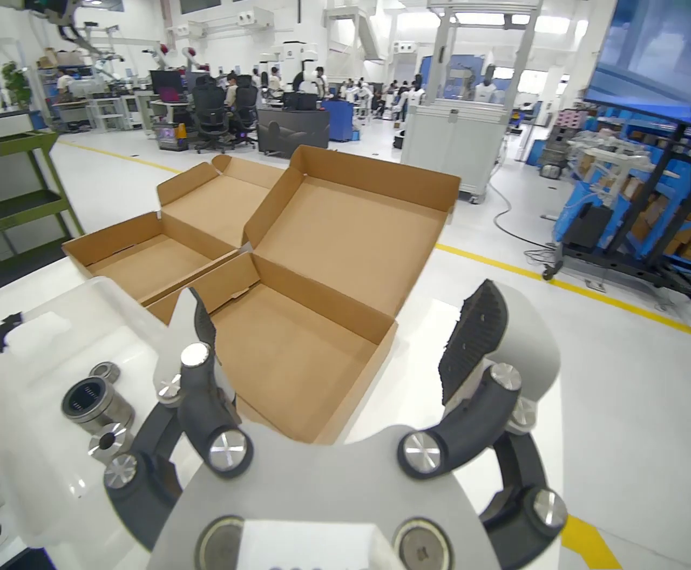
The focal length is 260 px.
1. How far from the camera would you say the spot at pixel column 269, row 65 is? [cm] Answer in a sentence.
The depth of the spot at pixel column 269, row 65 is 334.0 cm.
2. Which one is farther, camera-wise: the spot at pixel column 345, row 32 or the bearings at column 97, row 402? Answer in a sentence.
Comparing the spot at pixel column 345, row 32 with the bearings at column 97, row 402, the object at greater depth is the spot at pixel column 345, row 32.
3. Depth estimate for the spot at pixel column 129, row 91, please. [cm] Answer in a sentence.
From the viewpoint of this photo, the spot at pixel column 129, row 91 is 438.4 cm away.
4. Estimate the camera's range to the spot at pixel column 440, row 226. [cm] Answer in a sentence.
The photo places the spot at pixel column 440, row 226 at a depth of 41.2 cm.
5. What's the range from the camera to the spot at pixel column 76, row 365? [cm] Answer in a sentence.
From the lens, the spot at pixel column 76, row 365 is about 37.6 cm away.
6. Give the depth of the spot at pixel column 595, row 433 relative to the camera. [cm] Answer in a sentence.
The distance between the lens and the spot at pixel column 595, row 433 is 89.8 cm.
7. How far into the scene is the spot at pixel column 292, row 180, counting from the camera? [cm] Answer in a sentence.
The distance between the lens and the spot at pixel column 292, row 180 is 52.7 cm.
